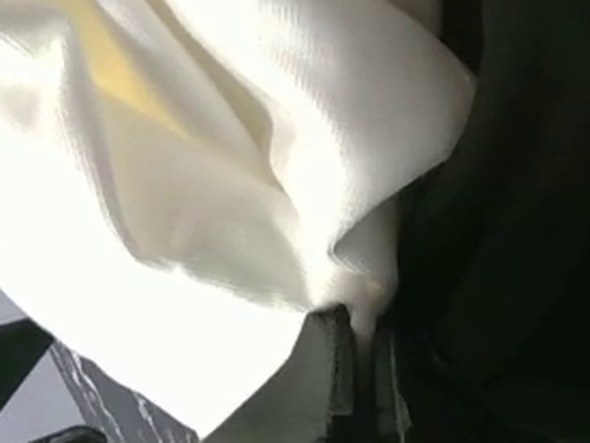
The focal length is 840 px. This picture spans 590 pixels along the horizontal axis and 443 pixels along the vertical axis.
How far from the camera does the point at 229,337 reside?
0.493ft

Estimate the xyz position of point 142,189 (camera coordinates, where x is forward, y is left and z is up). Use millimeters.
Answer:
(136, 24, 5)

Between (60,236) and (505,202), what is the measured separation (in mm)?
83

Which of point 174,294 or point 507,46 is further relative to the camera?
point 174,294

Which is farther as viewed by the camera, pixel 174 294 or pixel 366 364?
pixel 174 294

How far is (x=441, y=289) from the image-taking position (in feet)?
0.407

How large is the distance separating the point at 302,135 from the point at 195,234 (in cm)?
2.9

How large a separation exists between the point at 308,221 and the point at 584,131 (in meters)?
0.040

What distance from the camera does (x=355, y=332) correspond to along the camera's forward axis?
12.1 centimetres

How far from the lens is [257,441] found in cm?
8.2

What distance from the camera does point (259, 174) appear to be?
13.1cm

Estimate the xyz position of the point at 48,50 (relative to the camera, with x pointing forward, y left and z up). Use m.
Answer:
(0.132, 0.038, 0.026)

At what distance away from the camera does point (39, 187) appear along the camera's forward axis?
0.147m

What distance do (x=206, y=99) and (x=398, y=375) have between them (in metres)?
0.054

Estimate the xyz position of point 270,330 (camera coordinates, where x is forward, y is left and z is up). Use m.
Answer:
(0.139, 0.004, -0.018)

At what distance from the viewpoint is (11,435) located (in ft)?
3.000

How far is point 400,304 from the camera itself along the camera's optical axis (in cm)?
12.7

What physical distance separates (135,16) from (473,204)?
0.193 ft

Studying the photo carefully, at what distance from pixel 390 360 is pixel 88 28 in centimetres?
7.1

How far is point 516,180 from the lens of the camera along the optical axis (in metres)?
0.113
